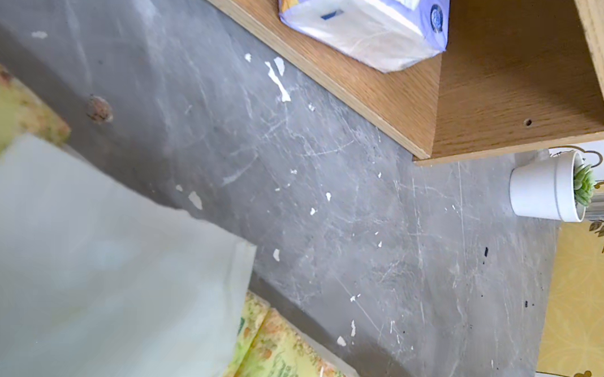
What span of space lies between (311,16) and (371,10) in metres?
0.032

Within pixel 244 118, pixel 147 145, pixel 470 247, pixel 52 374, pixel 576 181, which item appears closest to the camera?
pixel 52 374

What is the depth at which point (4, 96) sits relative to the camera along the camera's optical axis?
0.413 feet

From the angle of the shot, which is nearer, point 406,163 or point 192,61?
point 192,61

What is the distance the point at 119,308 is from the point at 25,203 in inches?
1.36

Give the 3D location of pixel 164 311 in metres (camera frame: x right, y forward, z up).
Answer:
(-0.042, 0.132, -0.038)

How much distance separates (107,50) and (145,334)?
0.120 meters

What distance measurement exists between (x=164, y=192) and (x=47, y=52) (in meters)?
0.062

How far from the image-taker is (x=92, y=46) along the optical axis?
0.191m

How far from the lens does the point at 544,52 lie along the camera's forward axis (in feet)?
0.889

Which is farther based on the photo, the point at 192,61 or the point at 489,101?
the point at 489,101

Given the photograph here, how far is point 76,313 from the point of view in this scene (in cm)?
12.1

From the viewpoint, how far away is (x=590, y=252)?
66.3 cm

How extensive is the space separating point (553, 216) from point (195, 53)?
0.475m

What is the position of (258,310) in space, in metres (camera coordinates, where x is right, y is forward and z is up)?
(-0.018, 0.170, -0.050)

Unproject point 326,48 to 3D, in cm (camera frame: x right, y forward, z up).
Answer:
(1.8, 25.1, 8.0)

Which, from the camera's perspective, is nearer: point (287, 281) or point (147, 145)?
point (147, 145)

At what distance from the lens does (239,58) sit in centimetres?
23.5

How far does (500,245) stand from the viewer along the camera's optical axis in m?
0.463

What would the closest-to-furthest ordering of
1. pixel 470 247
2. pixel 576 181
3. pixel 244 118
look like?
pixel 244 118, pixel 470 247, pixel 576 181

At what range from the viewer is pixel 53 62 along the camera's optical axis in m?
0.182

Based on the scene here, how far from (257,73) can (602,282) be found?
742mm

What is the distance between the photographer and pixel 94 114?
0.188 metres
